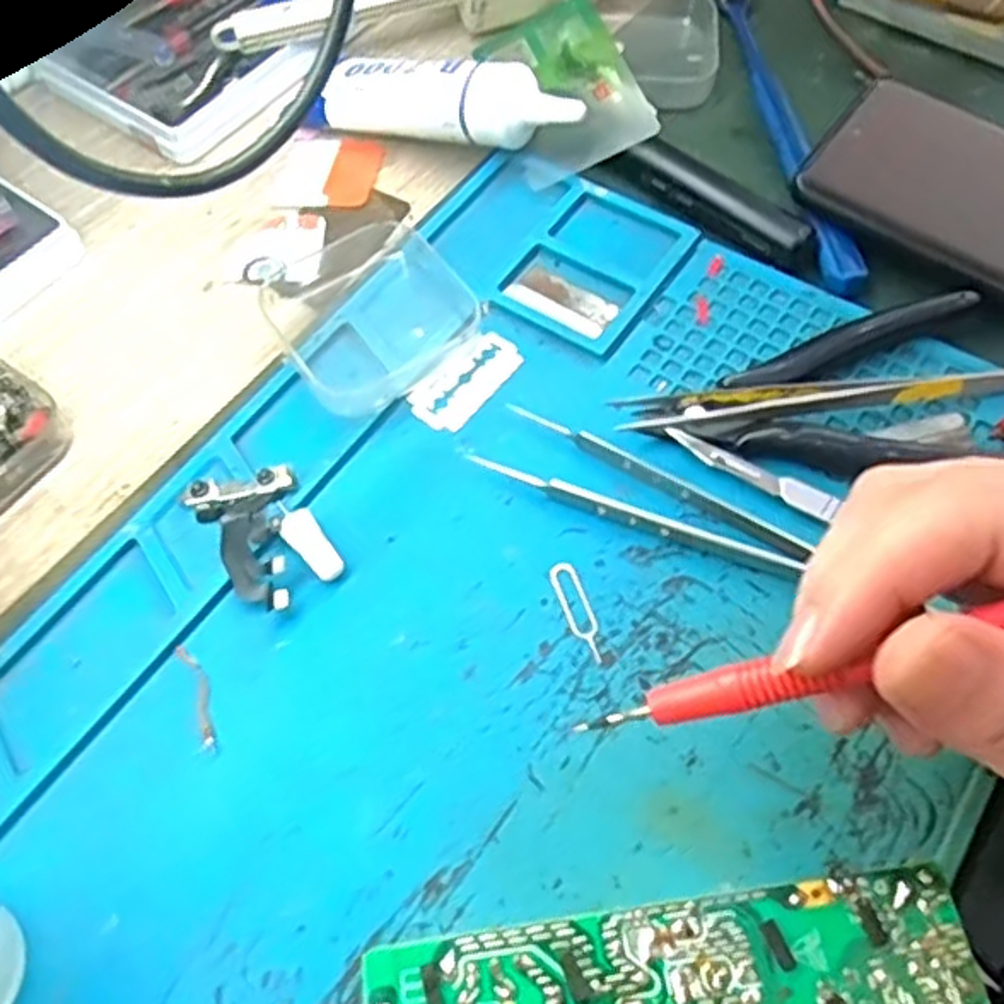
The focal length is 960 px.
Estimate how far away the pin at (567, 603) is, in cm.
28.0
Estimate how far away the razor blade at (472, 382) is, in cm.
32.4
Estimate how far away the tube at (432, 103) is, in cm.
37.5
